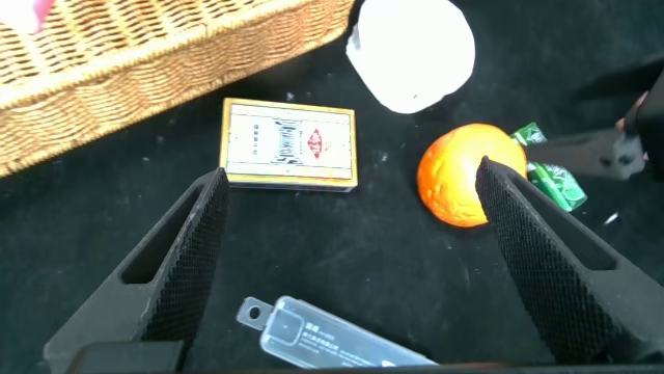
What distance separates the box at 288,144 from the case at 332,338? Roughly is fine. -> 13 centimeters
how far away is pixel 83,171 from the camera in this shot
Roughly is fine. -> 22 centimeters
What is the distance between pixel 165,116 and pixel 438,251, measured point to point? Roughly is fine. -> 23 centimeters
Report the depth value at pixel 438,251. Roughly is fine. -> 26 centimeters
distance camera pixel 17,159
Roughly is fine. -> 20 centimeters
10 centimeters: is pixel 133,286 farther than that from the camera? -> No
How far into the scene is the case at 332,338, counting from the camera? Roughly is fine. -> 21 centimeters
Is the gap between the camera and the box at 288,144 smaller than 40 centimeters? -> Yes
